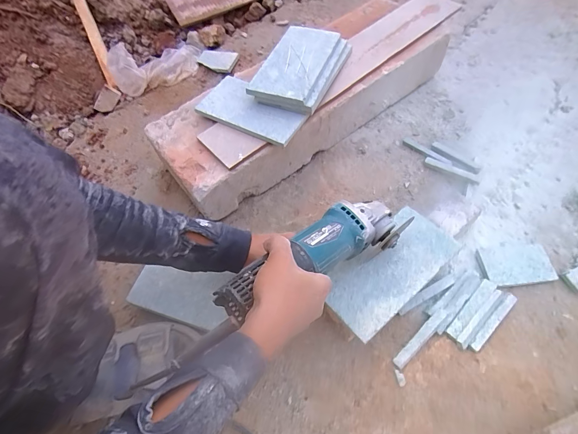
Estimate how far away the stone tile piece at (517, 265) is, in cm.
49.7
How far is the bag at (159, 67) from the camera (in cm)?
80.8
